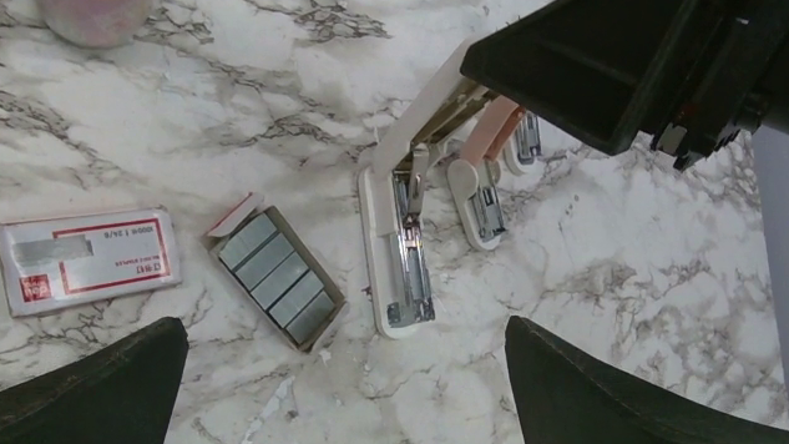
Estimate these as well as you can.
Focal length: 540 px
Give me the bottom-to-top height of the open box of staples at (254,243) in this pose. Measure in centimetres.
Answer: 1.9 cm
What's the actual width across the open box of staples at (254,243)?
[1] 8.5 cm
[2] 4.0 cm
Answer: [2]
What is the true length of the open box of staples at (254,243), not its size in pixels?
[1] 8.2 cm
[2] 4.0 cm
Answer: [1]
